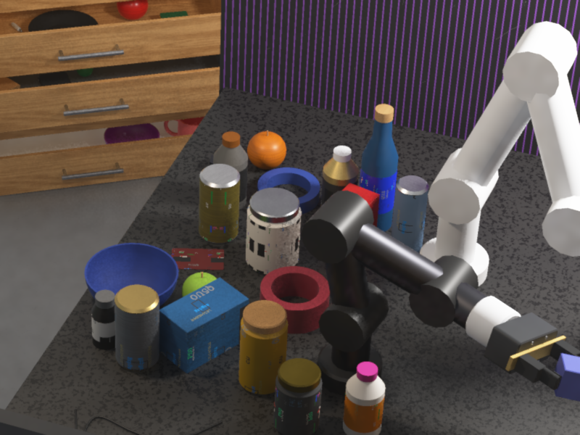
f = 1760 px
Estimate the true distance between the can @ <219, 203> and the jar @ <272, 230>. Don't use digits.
twelve centimetres
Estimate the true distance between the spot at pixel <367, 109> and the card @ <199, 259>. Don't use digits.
fifty-two centimetres
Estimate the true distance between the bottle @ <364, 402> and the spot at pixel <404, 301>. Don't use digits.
thirty-four centimetres
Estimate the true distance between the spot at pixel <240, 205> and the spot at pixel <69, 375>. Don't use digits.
fifty centimetres
